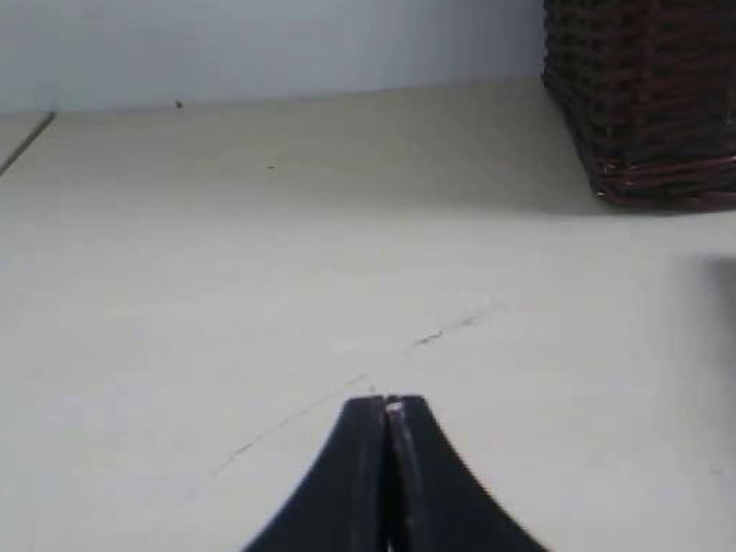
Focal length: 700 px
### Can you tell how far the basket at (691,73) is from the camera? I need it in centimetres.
40.1 cm

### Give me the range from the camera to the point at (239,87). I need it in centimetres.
67.5 cm

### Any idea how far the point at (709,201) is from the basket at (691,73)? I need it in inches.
3.5 in

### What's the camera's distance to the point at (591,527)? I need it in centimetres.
28.5 cm

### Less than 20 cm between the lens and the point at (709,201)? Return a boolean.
False

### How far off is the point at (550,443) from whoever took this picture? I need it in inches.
12.6 in

